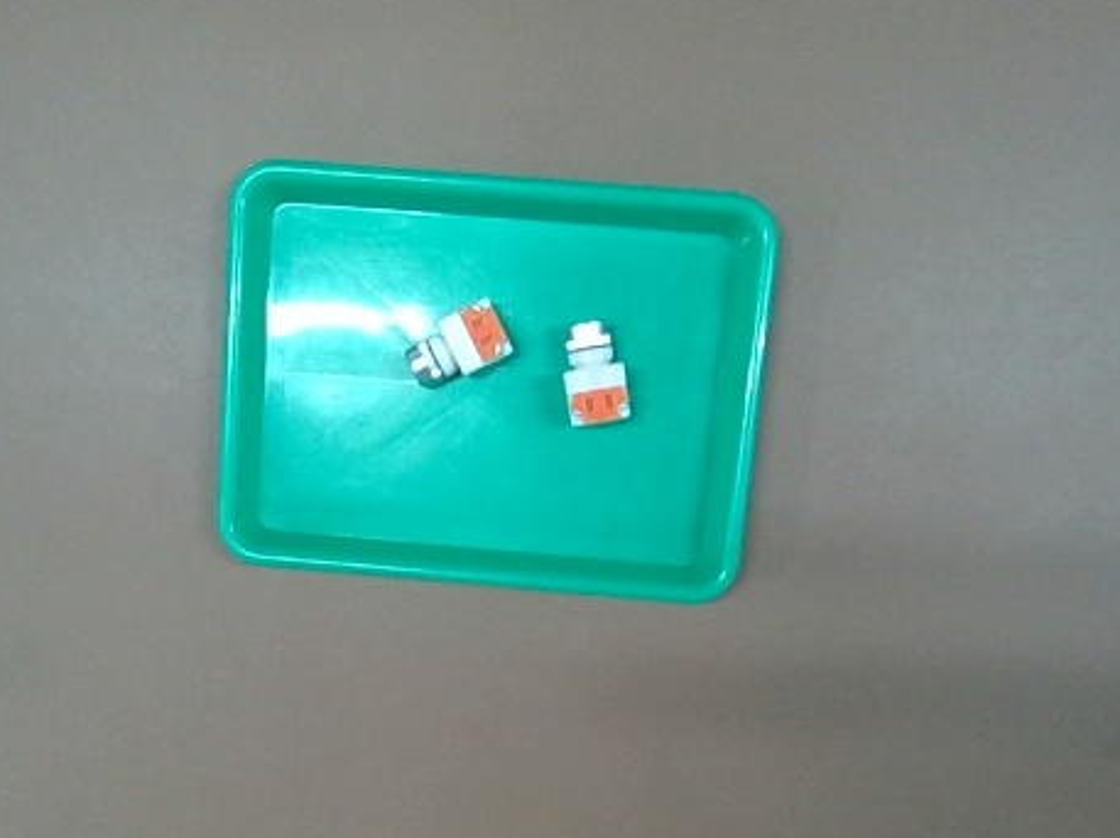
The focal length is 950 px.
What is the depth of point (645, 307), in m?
0.607
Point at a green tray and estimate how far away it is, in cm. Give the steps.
Location: (359, 466)
Edges: (230, 363), (758, 400)
Apparent span = sqrt((758 - 230)**2 + (400 - 363)**2) = 529 px
True span ~ 33.4 cm
Depth = focal length * true span / apparent span = 950 * 33.4 / 529 = 60.0 cm
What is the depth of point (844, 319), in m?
0.603
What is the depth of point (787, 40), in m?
0.578
